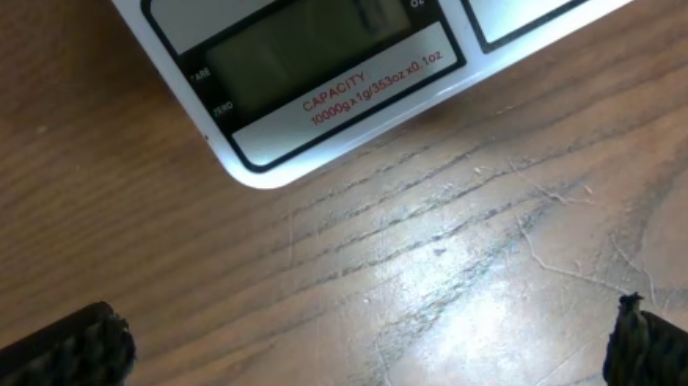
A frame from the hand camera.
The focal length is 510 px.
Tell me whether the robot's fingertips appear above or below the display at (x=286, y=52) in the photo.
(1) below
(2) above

1

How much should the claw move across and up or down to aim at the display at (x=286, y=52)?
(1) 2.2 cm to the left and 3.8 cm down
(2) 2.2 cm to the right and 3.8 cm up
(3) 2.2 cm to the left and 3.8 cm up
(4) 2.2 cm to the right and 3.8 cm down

3

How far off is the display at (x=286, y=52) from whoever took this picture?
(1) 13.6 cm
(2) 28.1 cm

1

